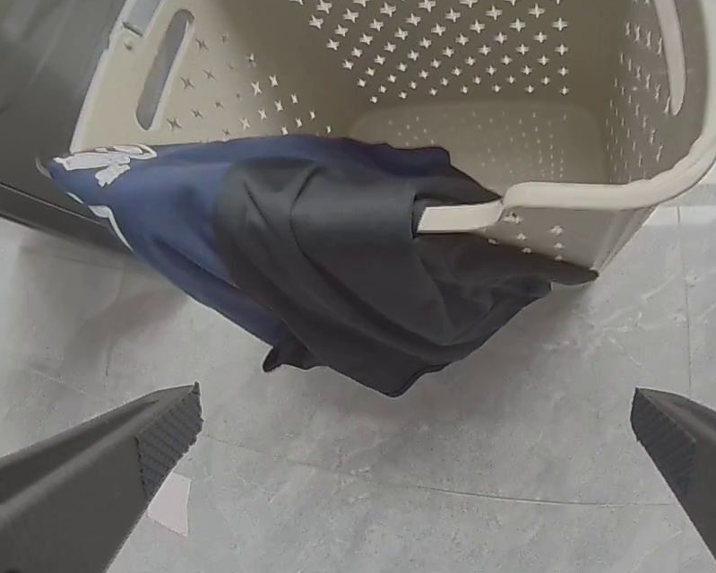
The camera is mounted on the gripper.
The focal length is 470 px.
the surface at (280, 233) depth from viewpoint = 236 mm
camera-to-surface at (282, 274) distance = 261 mm
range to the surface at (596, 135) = 462 mm
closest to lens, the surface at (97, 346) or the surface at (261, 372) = the surface at (261, 372)
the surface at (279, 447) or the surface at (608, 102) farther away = the surface at (279, 447)
